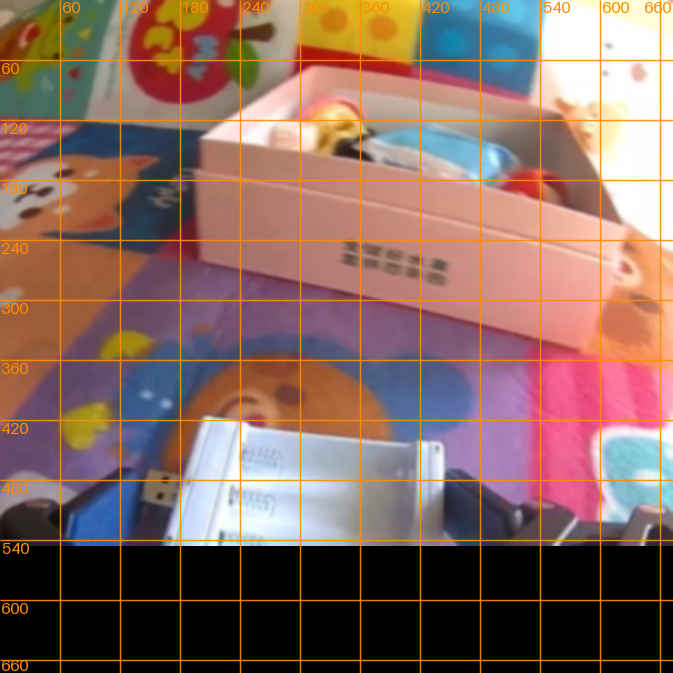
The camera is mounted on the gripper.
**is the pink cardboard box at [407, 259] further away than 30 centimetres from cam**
no

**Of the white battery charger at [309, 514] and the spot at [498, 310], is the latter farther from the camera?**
yes

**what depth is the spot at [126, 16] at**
44.4 centimetres

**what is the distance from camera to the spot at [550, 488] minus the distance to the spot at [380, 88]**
-21.4 centimetres

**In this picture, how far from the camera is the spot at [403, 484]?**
12.2 centimetres

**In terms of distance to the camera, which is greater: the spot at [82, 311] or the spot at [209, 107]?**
the spot at [209, 107]

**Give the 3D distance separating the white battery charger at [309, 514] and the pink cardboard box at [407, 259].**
13.8 centimetres

